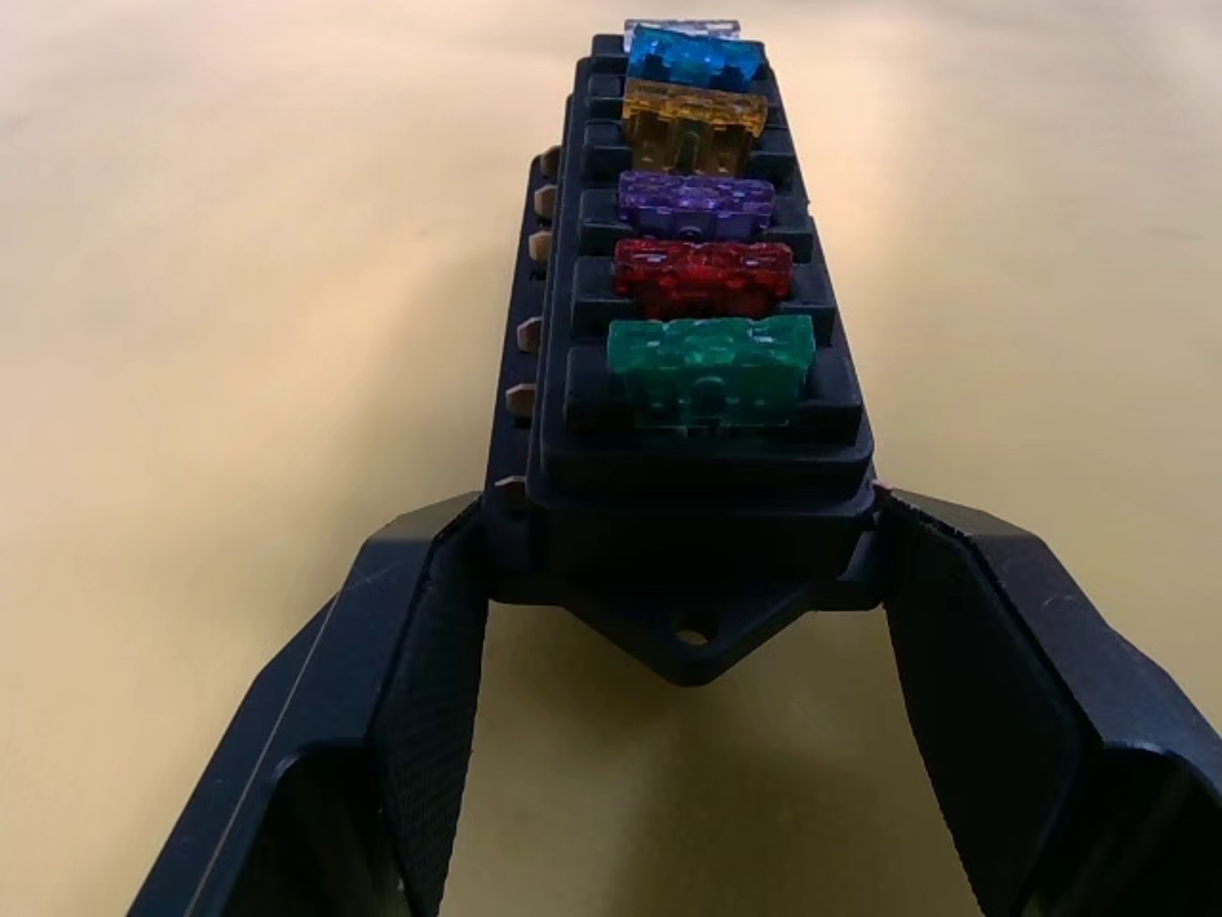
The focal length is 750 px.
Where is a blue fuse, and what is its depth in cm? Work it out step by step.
Position in the image: (707, 62)
Endpoints: (630, 50), (756, 70)
Size in the image = √((756 − 630)² + (70 − 50)²) = 128 px
Actual size ≈ 2.2 cm
Depth = focal length × actual size / size in the image = 750 × 2.2 / 128 = 12.9 cm
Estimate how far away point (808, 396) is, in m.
0.084
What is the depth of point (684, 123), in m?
0.117
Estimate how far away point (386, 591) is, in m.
0.067
